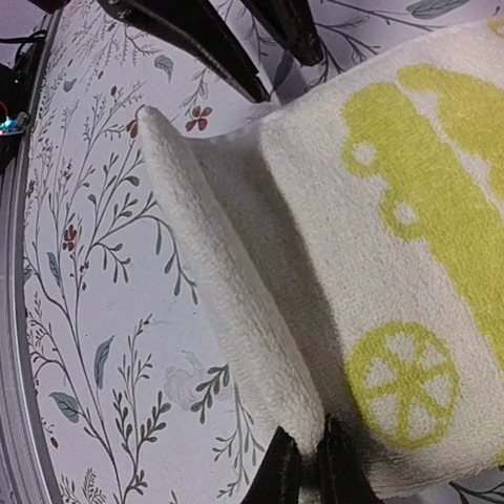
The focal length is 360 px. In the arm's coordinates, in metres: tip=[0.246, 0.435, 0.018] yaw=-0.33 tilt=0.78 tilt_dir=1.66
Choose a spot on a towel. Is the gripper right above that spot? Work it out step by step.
Towel: pixel (411, 244)
Spot straight below the gripper: (308, 432)
Offset right in the picture ~ 0.031 m
Offset up in the picture ~ 0.051 m
Picture right, in the arm's axes = (cos(yaw), sin(yaw)) = (cos(-0.33), sin(-0.33)) = (0.946, -0.324)
Picture up, in the arm's axes = (-sin(yaw), cos(yaw)) = (0.324, 0.946)
Move = offset right * picture right + offset up * picture up = 0.031 * (0.946, -0.324) + 0.051 * (0.324, 0.946) = (0.046, 0.038) m
New position = tip + move = (0.246, 0.435) + (0.046, 0.038) = (0.292, 0.473) m
Length of the move = sqrt(0.046**2 + 0.038**2) = 0.060 m
Lined up (within 0.02 m)? 0.060 >= 0.02, so no
